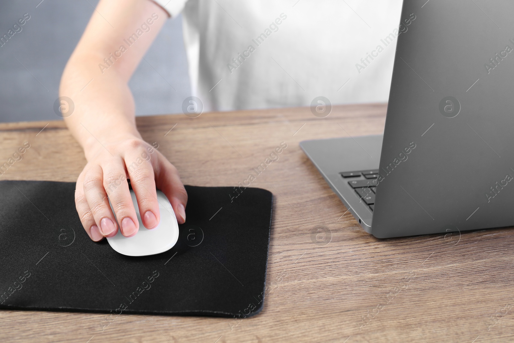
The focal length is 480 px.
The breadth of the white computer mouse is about 57 mm.
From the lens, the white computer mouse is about 396 mm away.
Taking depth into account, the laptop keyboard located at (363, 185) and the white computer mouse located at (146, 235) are 218 mm apart.
